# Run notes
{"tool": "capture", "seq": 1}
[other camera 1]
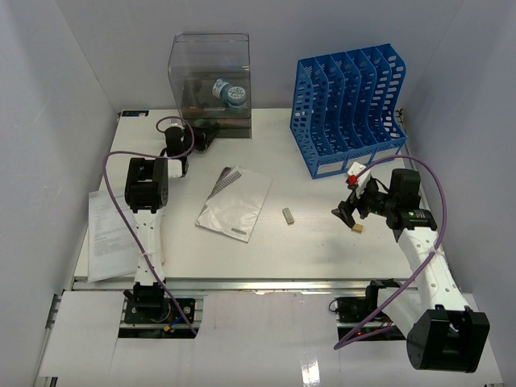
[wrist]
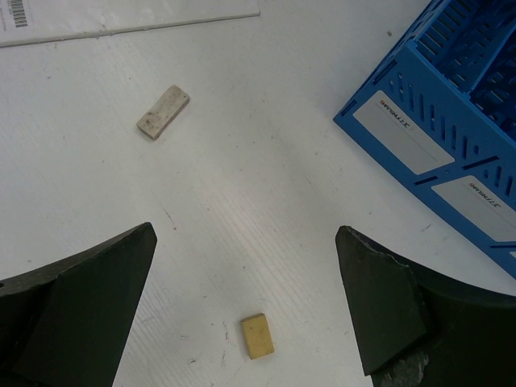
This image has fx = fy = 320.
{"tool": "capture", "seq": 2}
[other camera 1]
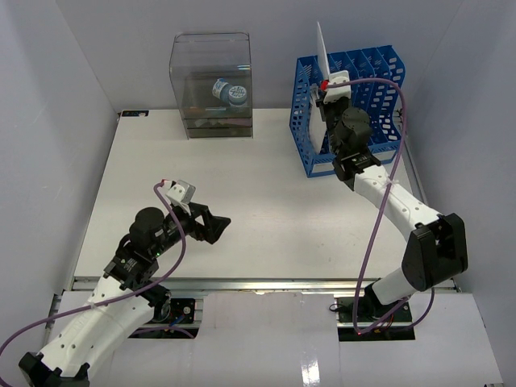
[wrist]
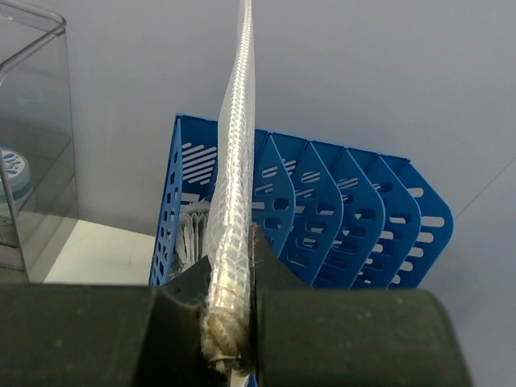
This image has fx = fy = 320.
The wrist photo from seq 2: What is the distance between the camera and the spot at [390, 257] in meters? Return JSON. {"result_m": 0.382}
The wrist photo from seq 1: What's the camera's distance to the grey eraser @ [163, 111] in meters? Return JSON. {"result_m": 0.294}
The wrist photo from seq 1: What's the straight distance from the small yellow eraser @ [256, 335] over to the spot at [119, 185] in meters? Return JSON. {"result_m": 0.182}
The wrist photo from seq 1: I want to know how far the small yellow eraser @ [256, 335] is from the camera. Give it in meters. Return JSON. {"result_m": 0.271}
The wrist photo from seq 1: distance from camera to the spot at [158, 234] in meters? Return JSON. {"result_m": 0.284}
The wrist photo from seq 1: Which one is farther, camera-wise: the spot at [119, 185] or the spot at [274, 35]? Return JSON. {"result": "spot at [274, 35]"}
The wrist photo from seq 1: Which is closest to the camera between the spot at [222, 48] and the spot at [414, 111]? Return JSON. {"result": "spot at [414, 111]"}
